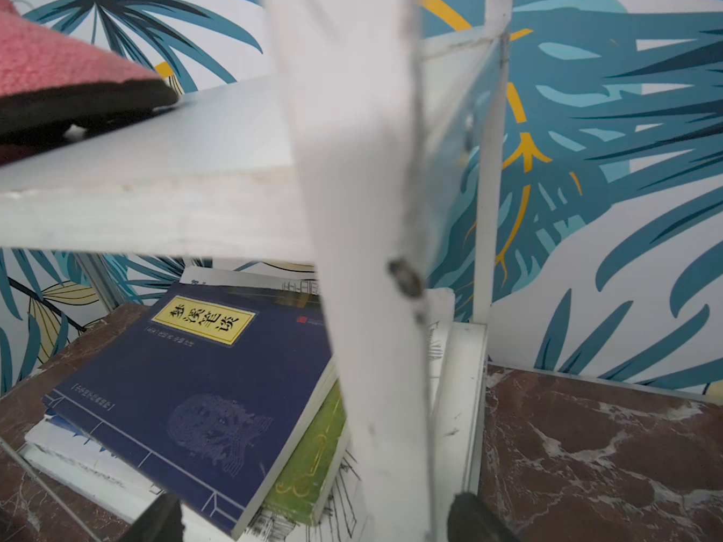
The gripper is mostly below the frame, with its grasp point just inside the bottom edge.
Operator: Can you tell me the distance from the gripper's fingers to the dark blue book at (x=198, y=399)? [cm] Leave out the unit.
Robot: 14.0
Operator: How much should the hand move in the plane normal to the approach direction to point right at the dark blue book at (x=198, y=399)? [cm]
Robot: left: 7.0 / down: 5.6
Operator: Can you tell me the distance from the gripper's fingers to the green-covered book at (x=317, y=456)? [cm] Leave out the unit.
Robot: 8.9
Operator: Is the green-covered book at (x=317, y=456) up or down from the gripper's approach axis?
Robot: down
